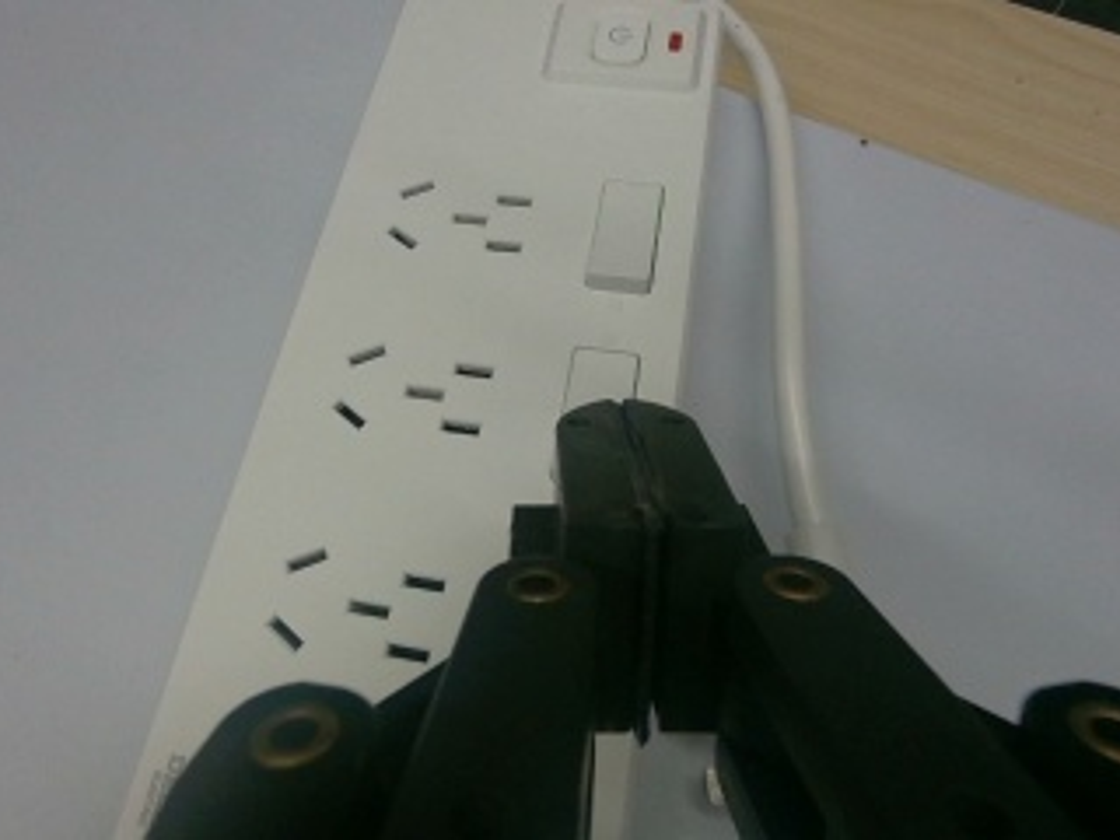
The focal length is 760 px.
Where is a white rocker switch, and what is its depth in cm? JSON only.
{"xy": [628, 225], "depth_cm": 16.7}
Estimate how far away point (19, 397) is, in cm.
18.7
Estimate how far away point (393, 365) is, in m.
0.157
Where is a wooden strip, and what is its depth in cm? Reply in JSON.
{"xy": [1076, 113], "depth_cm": 21.5}
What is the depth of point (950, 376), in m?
0.173
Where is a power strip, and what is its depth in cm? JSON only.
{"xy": [495, 306], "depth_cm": 16.1}
